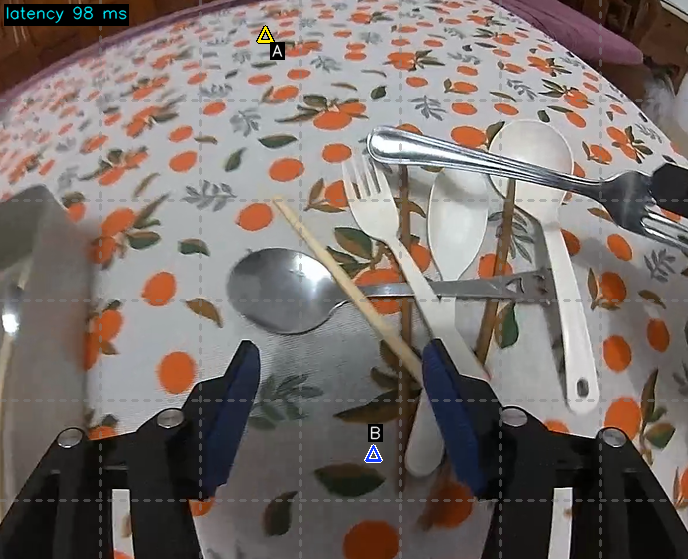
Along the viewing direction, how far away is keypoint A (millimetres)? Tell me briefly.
The camera is separated from keypoint A by 347 mm.
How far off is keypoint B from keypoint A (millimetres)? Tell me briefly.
The direct distance between keypoint A and keypoint B works out to 431 mm.
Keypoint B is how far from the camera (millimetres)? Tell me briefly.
Measured from the camera, keypoint B is 134 mm away.
